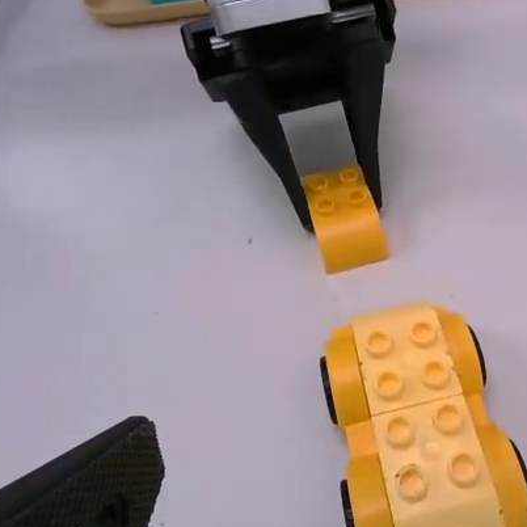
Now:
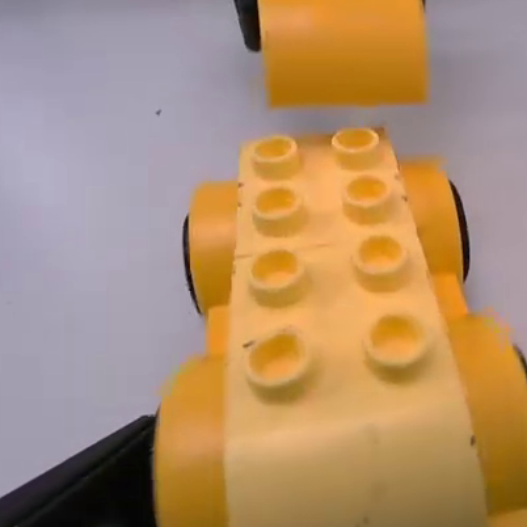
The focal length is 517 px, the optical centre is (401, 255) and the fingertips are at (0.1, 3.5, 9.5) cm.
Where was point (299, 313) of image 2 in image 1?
[413, 451]
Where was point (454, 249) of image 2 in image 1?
[477, 379]
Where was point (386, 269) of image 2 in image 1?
[452, 426]
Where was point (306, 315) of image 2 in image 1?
[416, 452]
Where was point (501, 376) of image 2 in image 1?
[509, 467]
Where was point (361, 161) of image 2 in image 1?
[427, 347]
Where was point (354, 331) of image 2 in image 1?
[441, 460]
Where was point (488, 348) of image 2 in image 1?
[502, 454]
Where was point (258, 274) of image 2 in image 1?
[391, 432]
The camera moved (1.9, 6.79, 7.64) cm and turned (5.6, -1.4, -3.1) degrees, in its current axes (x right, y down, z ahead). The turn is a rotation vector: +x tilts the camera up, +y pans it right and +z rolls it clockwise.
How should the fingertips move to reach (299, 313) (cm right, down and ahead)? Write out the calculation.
In image 1: (413, 451)
Lens distortion: small
Without the rotation = (413, 451) rotated by (-5.6, 1.4, 3.1) degrees = (414, 512)
Shift in y = 512 - 313 = 199 px
Pixels from centre = 512 - 255 = 257 px
Depth = (focal length × move down - pixels from centre × move ahead) / shift = (517 × 6.79 - 257 × 7.64) / 199 = (3510.43 - 1963.48) / 199 = 1546.95 / 199 = 7.8 cm
Right of the camera = (x - centre x) × depth / focal length = (299 - 401) × 7.8 / 517 = -1.5 cm
Down from the camera = (y - centre y) × depth / focal length = (313 - 255) × 7.8 / 517 = 0.9 cm
Offset = (right, down, depth) - fingertips = (-1.5, 0.9, 7.8) - (0.1, 3.5, 9.5) = (-1.6, -2.6, -1.7) cm
Would the fingertips close on that exact spot? no
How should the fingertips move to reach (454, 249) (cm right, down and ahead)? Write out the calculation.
In image 1: (477, 379)
Lens distortion: small
Without the rotation = (477, 379) rotated by (-5.6, 1.4, 3.1) degrees = (484, 439)
Shift in y = 439 - 249 = 190 px
Pixels from centre = 439 - 255 = 184 px
Depth = (focal length × move down - pixels from centre × move ahead) / shift = (517 × 6.79 - 184 × 7.64) / 190 = (3510.43 - 1405.76) / 190 = 2104.67 / 190 = 11.1 cm
Right of the camera = (x - centre x) × depth / focal length = (454 - 401) × 11.1 / 517 = 1.1 cm
Down from the camera = (y - centre y) × depth / focal length = (249 - 255) × 11.1 / 517 = -0.1 cm
Offset = (right, down, depth) - fingertips = (1.1, -0.1, 11.1) - (0.1, 3.5, 9.5) = (1.0, -3.6, 1.6) cm
Would the fingertips close on that exact spot? no
